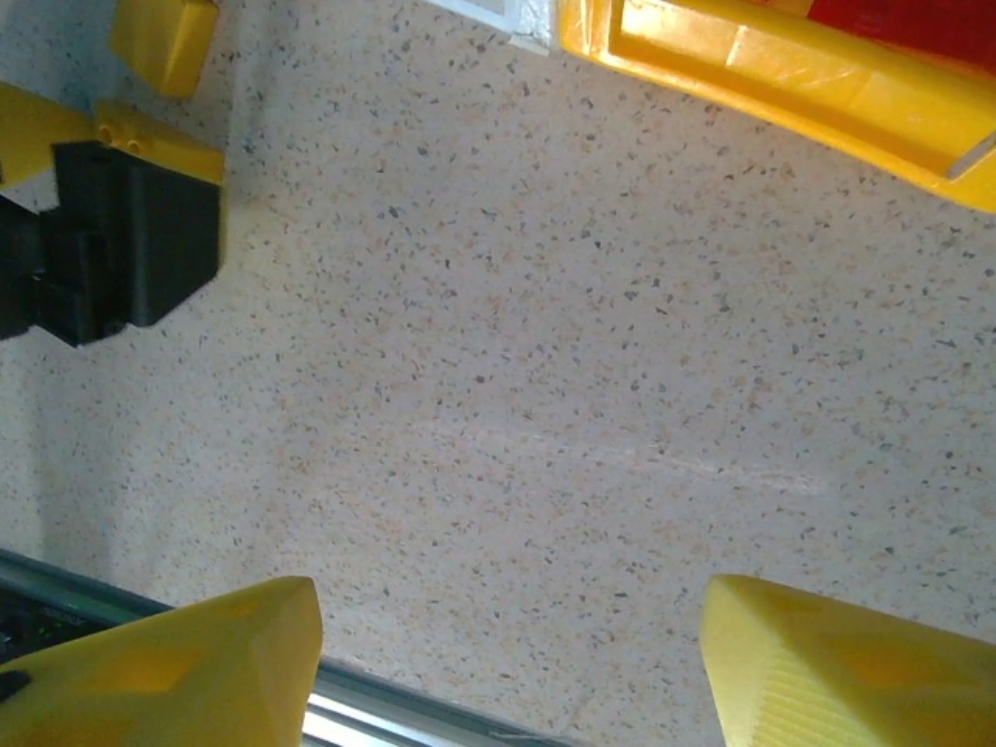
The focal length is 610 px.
Quick one: in the hand's frame, is the yellow container at (778,70) up or down from the tool line, and how far?
1. up by 7.5 centimeters
2. down by 7.5 centimeters
1.
Measured only along the gripper's pointing direction, how far away from the fingertips is the yellow container at (778,70)?
1. 3.6 centimeters
2. 5.8 centimeters
3. 9.4 centimeters
3.
Camera view: the yellow container at (778,70) left or right of the gripper?
1. left
2. right
2.
